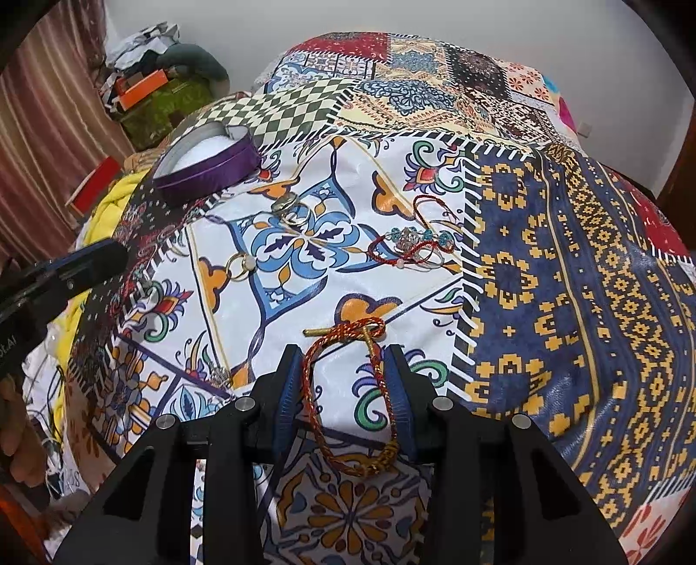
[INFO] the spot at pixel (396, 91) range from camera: 8.5 inches.
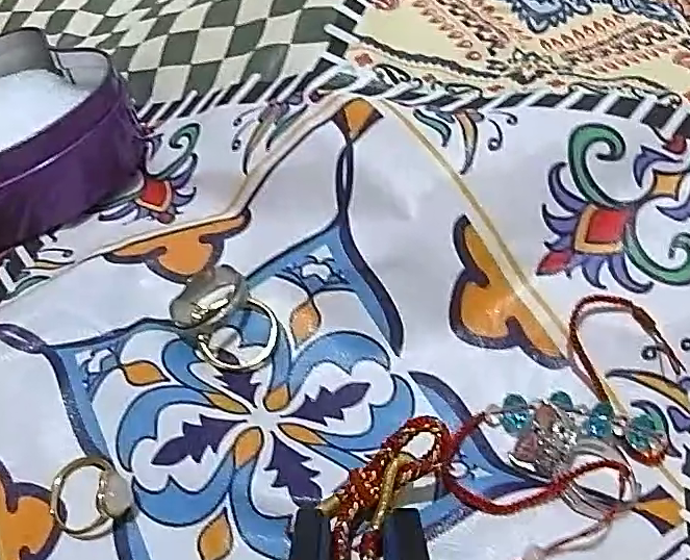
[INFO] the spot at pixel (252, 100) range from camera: 7.7 inches.
